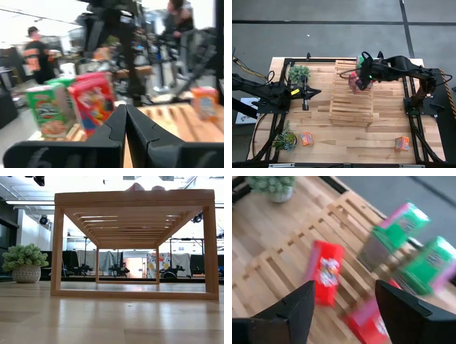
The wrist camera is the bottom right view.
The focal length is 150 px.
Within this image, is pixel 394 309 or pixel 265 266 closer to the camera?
pixel 394 309

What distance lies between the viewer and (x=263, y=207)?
0.52m

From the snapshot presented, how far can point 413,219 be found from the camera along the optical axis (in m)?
0.20

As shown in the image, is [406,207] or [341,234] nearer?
[406,207]

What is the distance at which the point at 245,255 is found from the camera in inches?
18.09

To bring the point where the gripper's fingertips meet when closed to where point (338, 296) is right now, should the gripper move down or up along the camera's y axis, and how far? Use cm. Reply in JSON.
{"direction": "down", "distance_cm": 4.9}

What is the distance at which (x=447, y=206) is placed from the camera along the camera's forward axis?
164.9cm

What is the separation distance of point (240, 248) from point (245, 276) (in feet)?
0.82

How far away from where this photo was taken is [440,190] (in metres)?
1.71

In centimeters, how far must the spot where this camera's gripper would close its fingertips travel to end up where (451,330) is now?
6.8

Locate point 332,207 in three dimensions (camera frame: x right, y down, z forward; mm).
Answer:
(-28, -119, 343)

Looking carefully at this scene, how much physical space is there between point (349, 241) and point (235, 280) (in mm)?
236

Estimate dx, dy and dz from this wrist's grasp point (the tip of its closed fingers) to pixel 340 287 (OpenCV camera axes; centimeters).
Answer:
(-0.9, 3.4, 17.8)

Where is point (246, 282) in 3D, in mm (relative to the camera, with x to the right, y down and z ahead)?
(-187, 43, 275)

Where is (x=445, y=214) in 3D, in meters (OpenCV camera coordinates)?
(1.034, -0.466, 1.614)

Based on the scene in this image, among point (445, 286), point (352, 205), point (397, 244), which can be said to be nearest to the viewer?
point (397, 244)

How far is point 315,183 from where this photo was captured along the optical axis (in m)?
0.58

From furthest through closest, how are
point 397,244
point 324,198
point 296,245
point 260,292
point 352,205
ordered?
1. point 324,198
2. point 352,205
3. point 296,245
4. point 260,292
5. point 397,244

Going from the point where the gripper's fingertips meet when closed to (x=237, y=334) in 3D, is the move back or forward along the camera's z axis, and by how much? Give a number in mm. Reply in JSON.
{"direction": "back", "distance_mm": 76}

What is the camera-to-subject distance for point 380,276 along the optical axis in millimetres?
286

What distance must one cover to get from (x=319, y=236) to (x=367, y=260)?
0.378 ft

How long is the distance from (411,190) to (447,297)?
5.102 feet

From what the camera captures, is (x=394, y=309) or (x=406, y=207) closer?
(x=394, y=309)

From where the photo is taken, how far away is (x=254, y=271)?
283mm

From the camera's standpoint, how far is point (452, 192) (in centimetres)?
171.4

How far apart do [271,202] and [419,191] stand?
167.6 cm
